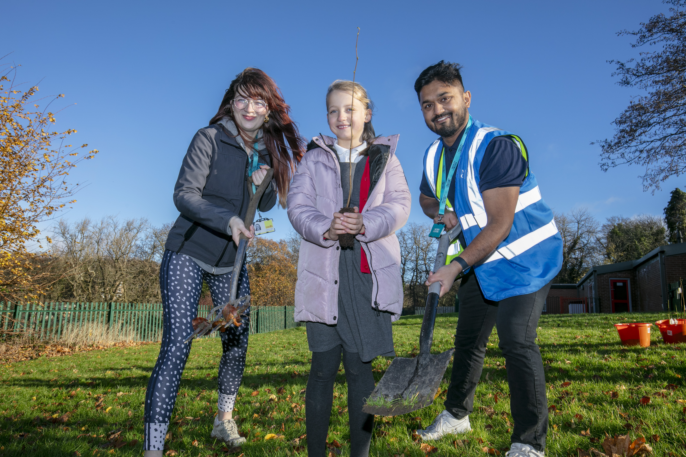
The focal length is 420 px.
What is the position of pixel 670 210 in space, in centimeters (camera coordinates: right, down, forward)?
(3179, -178, 4044)

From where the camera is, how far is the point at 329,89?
2.54 meters

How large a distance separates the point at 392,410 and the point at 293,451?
1284 mm

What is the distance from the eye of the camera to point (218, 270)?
271 centimetres

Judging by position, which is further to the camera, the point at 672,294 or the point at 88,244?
the point at 88,244

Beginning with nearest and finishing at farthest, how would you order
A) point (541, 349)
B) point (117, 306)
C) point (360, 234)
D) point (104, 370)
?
point (360, 234) → point (541, 349) → point (104, 370) → point (117, 306)

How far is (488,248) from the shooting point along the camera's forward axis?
2.24 meters

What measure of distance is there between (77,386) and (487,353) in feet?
19.7

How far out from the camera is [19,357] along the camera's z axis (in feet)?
36.4

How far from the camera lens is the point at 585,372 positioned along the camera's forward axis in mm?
4660

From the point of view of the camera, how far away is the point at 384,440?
2.78m

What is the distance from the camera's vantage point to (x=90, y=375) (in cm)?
714

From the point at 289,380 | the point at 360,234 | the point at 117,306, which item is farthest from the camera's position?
the point at 117,306

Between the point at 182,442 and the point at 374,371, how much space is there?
293 centimetres

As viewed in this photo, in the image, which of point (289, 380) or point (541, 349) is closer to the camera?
point (289, 380)

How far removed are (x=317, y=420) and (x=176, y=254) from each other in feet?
4.12

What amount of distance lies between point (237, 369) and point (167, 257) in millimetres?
950

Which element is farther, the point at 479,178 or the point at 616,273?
the point at 616,273

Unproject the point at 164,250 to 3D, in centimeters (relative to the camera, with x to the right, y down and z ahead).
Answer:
(-104, 13, 243)

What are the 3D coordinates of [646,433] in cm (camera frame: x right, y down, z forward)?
(193, 131, 264)

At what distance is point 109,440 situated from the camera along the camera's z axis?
3.16 meters

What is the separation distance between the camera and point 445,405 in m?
2.98

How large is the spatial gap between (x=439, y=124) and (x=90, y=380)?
264 inches
